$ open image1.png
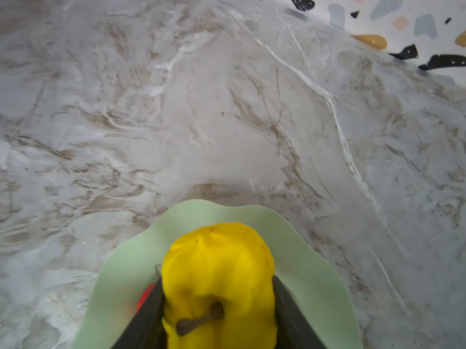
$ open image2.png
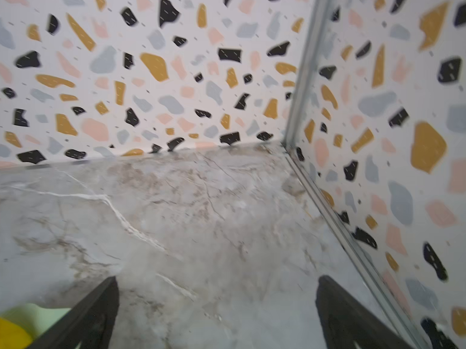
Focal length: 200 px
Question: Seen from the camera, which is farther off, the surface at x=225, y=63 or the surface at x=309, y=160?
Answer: surface at x=309, y=160

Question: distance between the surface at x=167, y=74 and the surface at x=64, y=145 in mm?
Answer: 304

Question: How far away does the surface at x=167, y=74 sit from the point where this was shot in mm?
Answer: 422

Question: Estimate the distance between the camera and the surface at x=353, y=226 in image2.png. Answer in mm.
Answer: 410

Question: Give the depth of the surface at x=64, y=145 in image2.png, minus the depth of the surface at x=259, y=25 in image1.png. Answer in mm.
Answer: 129

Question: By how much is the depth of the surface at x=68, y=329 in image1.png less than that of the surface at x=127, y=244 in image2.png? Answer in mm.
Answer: 129

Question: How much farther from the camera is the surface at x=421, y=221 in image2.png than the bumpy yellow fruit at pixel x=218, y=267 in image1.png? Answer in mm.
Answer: 216

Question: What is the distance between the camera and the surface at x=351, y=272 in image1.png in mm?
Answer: 240

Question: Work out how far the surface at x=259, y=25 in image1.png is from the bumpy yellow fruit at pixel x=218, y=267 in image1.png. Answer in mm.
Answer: 369

